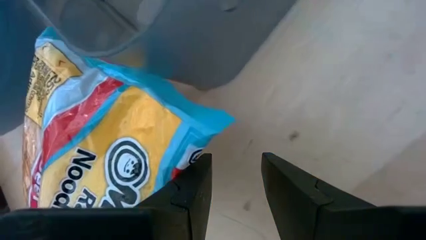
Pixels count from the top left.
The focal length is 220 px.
Prompt: How much do I need to move up or down, in my own frame, to center the gripper on the gray bin near (173, 40)?
Response: To bring the jaws onto the gray bin near (173, 40) vertically in the wrist view, the gripper should travel 5.8 cm up.

Prompt: How far must the jaws travel forward to reach the level of the gray bin near (173, 40)?
Response: The forward distance from the fingertips along the approach axis to the gray bin near (173, 40) is 5.5 cm.

Prompt: What's the planar correction from the current tool axis to the blue-edged yellow noodle packet near (100, 141)?
Response: Relative to where the gripper currently aims, the blue-edged yellow noodle packet near (100, 141) lies 5.6 cm to the left and 1.9 cm up.

Prompt: Work out how far left or right the gray bin near (173, 40) is from the claw.
Response: The left-right offset of the gray bin near (173, 40) with respect to the end effector is 3.7 cm to the left.

Prompt: What's the z-distance of the blue-edged yellow noodle packet near (100, 141) from the camera?
Response: The distance between the lens and the blue-edged yellow noodle packet near (100, 141) is 8.6 cm.

